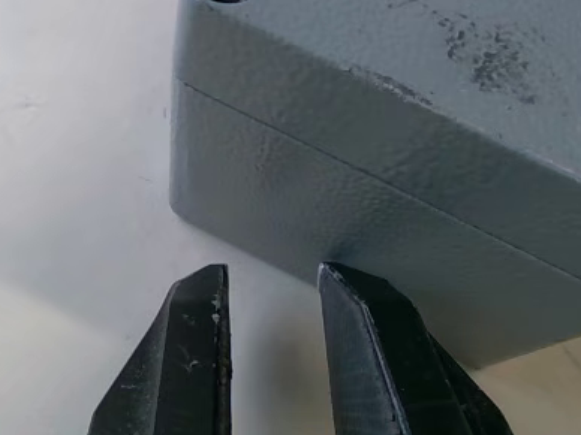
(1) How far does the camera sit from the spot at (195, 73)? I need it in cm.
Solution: 7.1
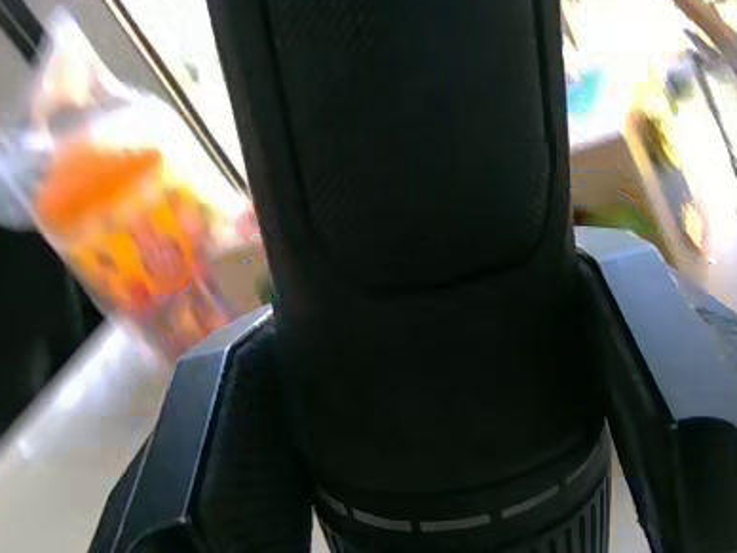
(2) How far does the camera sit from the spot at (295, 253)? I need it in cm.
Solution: 7.3
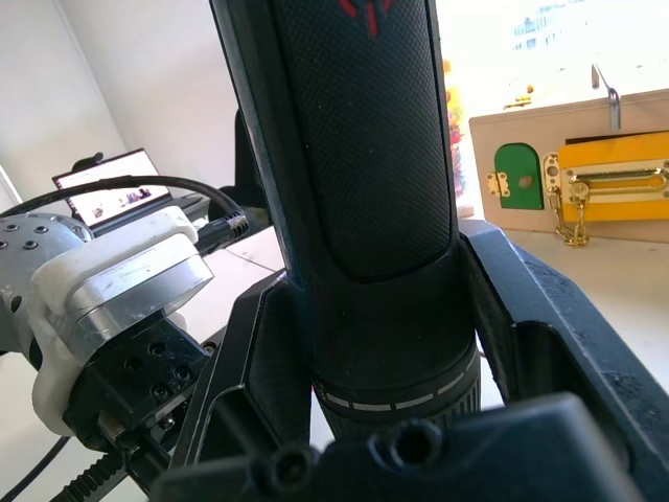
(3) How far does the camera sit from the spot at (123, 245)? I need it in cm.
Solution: 12.0
